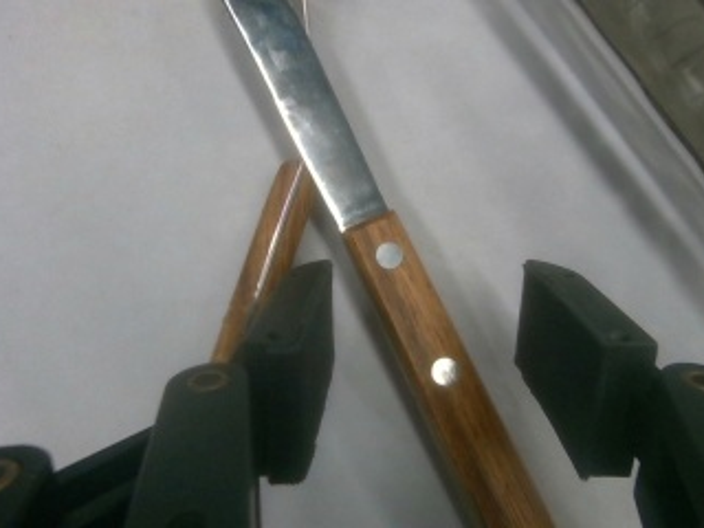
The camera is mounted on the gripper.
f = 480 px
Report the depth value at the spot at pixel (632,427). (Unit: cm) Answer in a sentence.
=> The camera sees the spot at pixel (632,427) at a depth of 7 centimetres.
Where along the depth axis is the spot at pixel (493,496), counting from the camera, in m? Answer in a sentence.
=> In this image, the depth of the spot at pixel (493,496) is roughly 0.10 metres.
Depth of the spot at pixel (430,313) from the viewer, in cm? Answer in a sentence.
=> The spot at pixel (430,313) is at a depth of 10 centimetres.
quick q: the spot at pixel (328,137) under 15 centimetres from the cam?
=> Yep
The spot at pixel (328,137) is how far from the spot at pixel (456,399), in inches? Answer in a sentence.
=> The real-world distance between the spot at pixel (456,399) and the spot at pixel (328,137) is approximately 3 inches.
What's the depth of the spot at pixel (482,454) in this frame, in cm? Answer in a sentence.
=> The camera sees the spot at pixel (482,454) at a depth of 10 centimetres.
